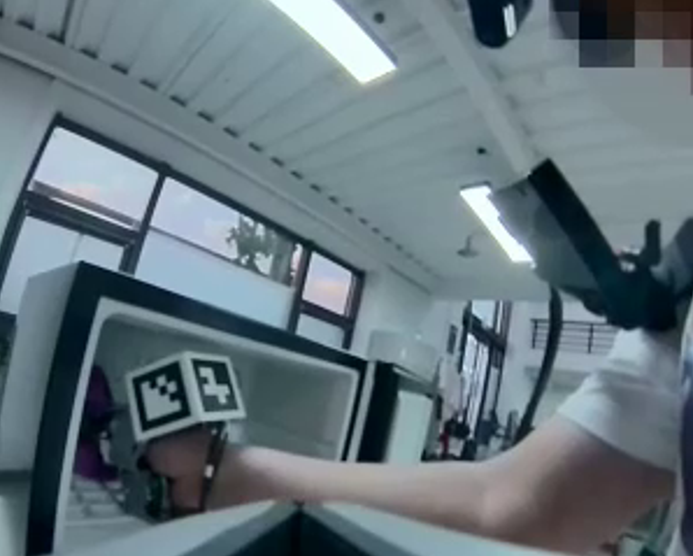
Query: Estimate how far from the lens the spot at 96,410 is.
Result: 27.8 cm
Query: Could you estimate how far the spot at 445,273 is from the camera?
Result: 443.6 cm
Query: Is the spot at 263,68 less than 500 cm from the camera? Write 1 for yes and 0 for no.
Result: 1
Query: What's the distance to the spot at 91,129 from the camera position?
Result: 206.6 cm
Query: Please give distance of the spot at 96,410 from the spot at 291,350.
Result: 21.3 cm
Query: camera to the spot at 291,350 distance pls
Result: 35.3 cm
